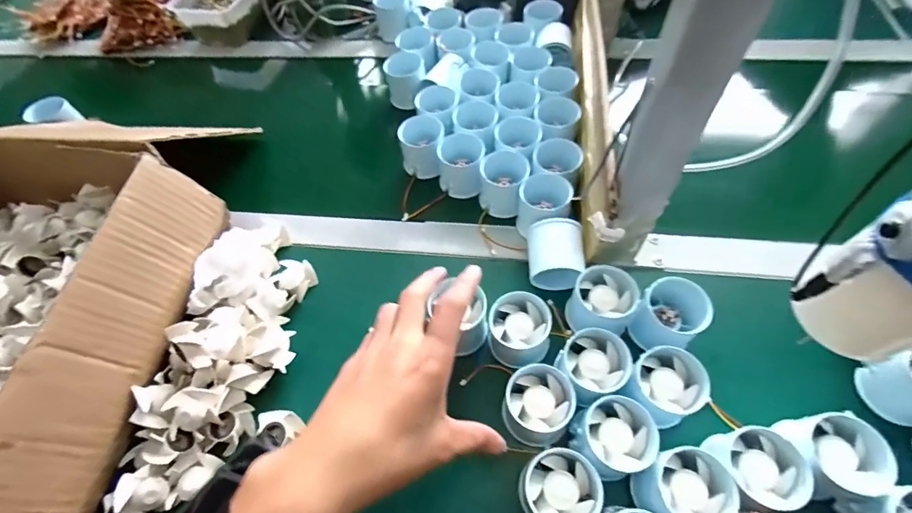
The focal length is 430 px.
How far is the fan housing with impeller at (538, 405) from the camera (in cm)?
34.6
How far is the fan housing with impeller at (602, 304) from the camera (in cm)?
38.6
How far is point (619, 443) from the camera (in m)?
0.302
